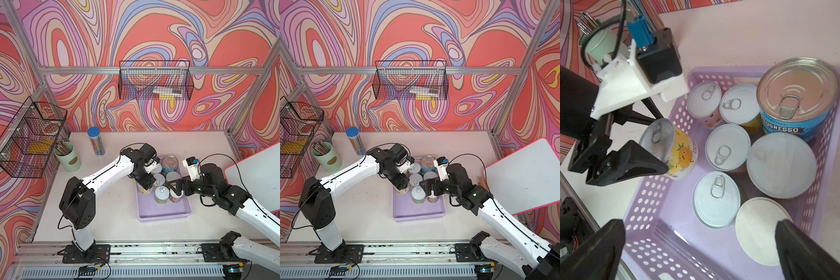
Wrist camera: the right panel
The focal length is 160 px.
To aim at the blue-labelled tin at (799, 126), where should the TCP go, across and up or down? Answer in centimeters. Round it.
It needs 11 cm right and 2 cm up.
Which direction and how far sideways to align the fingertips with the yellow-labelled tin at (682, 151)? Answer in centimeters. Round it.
Best guess: 3 cm left.
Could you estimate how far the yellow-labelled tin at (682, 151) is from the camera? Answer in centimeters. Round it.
About 24 cm.
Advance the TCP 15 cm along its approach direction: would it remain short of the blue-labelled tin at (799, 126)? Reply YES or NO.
NO
